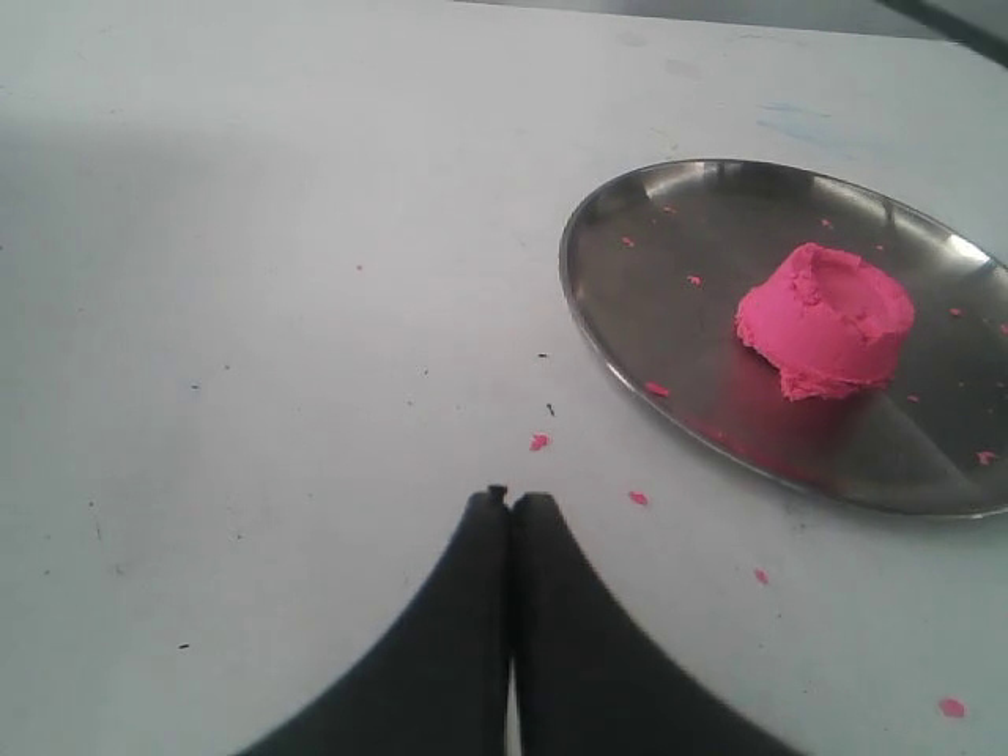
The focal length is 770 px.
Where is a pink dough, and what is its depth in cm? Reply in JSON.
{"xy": [827, 318], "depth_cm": 33.5}
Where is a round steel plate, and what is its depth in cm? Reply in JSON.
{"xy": [919, 448], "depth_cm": 33.4}
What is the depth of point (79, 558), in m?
0.242
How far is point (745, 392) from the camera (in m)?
0.346
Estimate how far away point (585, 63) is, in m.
0.616
